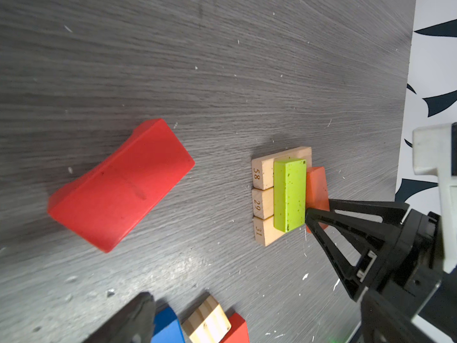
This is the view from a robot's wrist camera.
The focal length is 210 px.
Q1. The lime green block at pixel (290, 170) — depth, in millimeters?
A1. around 185 mm

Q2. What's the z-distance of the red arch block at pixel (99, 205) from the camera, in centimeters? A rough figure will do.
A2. around 10 cm

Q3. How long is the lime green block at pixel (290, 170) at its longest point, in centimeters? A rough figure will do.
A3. around 6 cm

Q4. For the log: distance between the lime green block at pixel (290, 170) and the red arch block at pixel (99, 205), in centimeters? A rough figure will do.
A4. around 14 cm

